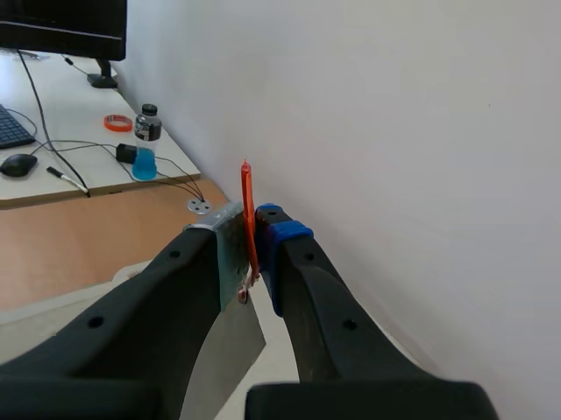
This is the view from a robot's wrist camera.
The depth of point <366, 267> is 74.0 centimetres.
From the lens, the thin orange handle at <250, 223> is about 12.0 centimetres away.
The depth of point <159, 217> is 92.9 centimetres.
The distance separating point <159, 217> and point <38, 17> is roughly 74.4 centimetres.
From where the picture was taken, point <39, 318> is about 41.1 centimetres away.
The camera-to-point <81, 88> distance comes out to 133.0 centimetres.
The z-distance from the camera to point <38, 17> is 103.3 centimetres.
